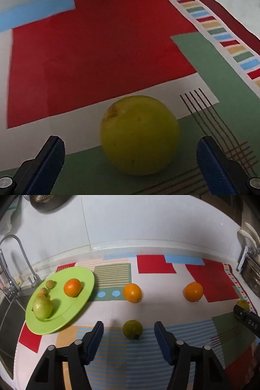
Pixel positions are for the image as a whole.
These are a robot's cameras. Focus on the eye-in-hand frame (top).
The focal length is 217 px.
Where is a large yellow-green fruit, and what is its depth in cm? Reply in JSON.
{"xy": [140, 136], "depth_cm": 10.8}
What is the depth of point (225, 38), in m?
0.231
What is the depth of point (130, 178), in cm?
13.2
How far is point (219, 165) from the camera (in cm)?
8.2
